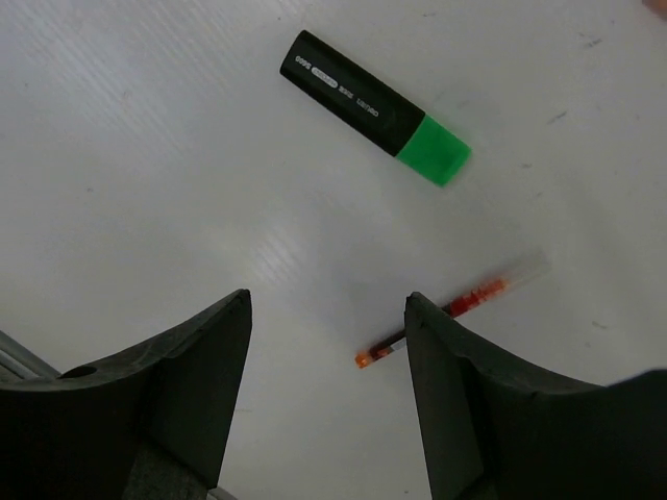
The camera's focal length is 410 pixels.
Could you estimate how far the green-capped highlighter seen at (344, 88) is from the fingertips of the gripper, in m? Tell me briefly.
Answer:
About 0.110 meters from the green-capped highlighter.
